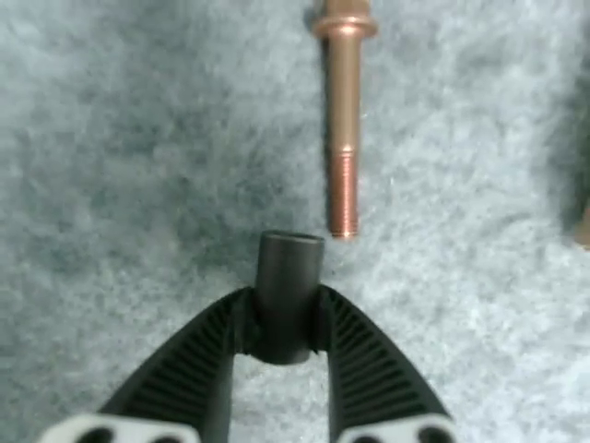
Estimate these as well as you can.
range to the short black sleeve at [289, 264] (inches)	4
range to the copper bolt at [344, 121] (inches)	5
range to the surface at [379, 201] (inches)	5
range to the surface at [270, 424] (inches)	5
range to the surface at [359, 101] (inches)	5
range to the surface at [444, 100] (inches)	5
